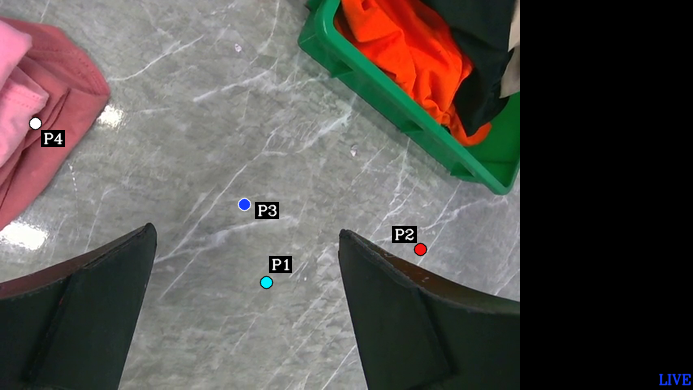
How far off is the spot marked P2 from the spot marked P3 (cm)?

29.2 cm

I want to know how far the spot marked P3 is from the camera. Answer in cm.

32.1 cm

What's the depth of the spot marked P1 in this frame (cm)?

34.6 cm

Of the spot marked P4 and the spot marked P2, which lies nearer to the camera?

the spot marked P4

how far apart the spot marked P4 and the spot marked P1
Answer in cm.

25.2 cm

